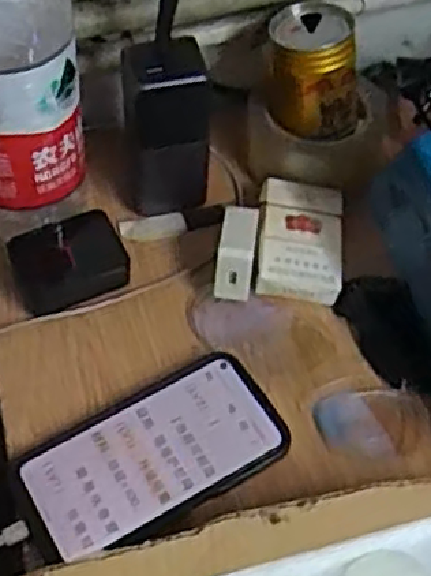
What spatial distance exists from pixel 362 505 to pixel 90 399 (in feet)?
0.62

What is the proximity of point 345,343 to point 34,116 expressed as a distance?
0.26 m

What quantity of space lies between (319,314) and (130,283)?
135mm

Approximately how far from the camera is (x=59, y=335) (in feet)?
1.88

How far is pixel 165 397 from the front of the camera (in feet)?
1.78

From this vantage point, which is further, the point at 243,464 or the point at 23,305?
the point at 23,305

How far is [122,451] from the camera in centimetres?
52.0

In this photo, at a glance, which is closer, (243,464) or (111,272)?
(243,464)

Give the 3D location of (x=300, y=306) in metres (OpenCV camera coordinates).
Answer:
(0.059, 0.013, 0.595)

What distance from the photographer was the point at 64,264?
1.931 ft

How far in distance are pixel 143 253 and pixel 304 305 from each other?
0.409 ft

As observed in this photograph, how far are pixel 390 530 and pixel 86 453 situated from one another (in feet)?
0.60

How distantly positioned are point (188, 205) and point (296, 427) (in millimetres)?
197

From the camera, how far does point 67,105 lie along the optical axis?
1.750 feet

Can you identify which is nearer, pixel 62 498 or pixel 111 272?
pixel 62 498

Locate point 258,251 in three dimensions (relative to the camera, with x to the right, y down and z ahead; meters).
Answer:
(0.030, -0.026, 0.597)

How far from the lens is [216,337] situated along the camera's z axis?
59.3 centimetres

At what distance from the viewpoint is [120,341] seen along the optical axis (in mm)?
582

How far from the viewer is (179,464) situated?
20.32 inches

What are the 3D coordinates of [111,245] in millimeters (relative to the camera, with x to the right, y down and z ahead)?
(-75, -31, 596)

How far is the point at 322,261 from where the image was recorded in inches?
23.59
